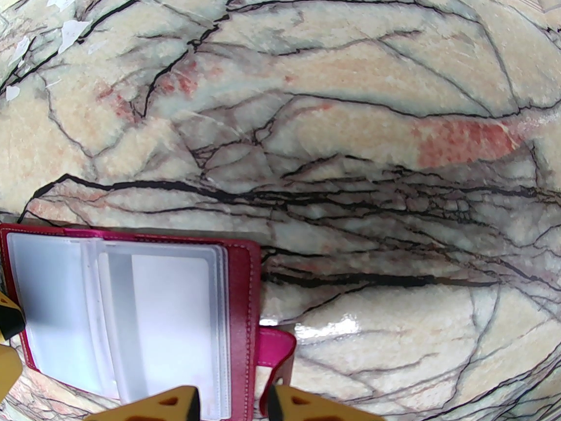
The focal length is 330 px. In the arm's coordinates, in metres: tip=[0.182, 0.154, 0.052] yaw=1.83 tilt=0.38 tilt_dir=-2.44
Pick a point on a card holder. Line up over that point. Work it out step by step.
Card holder: at (240, 300)
Spot straight below the gripper: (261, 309)
Error right in the picture ~ -0.009 m
Error up in the picture ~ 0.004 m
Picture right, in the arm's axes = (cos(yaw), sin(yaw)) = (cos(1.83), sin(1.83)) = (-0.256, 0.967)
Picture up, in the arm's axes = (-sin(yaw), cos(yaw)) = (-0.967, -0.256)
Move = error right * picture right + error up * picture up = -0.009 * (-0.256, 0.967) + 0.004 * (-0.967, -0.256) = (-0.002, -0.010) m
Goal = tip + move = (0.182, 0.154) + (-0.002, -0.010) = (0.180, 0.144) m
Length of the move = sqrt((-0.002)**2 + (-0.010)**2) = 0.010 m
Lined up before the move (within 0.02 m)? 0.010 < 0.02, so yes
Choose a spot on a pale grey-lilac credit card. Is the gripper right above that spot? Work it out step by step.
Pale grey-lilac credit card: at (170, 319)
Spot straight below the gripper: (261, 309)
Error right in the picture ~ -0.041 m
Error up in the picture ~ -0.007 m
Picture right, in the arm's axes = (cos(yaw), sin(yaw)) = (cos(1.83), sin(1.83)) = (-0.256, 0.967)
Picture up, in the arm's axes = (-sin(yaw), cos(yaw)) = (-0.967, -0.256)
Move = error right * picture right + error up * picture up = -0.041 * (-0.256, 0.967) + (-0.007) * (-0.967, -0.256) = (0.017, -0.038) m
Goal = tip + move = (0.182, 0.154) + (0.017, -0.038) = (0.199, 0.116) m
Length of the move = sqrt(0.017**2 + (-0.038)**2) = 0.042 m
Lined up (within 0.02 m)? 0.042 >= 0.02, so no
